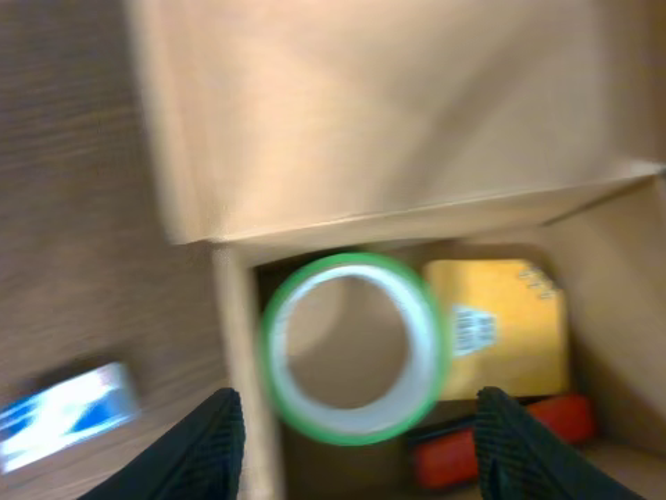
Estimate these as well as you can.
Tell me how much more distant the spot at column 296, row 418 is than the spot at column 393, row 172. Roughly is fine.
3 cm
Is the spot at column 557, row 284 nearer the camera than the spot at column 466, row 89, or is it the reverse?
The spot at column 466, row 89
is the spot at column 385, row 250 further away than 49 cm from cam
No
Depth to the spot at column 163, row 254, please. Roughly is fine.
27 cm
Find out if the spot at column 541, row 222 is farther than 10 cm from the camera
Yes
